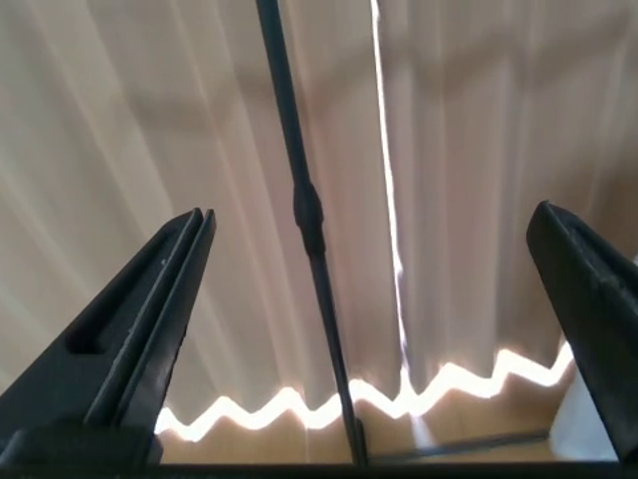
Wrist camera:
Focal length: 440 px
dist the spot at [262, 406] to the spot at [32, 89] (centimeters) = 97.2
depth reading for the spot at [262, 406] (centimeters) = 127.9
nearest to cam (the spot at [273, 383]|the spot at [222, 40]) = spot at [222, 40]
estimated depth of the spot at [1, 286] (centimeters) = 93.2
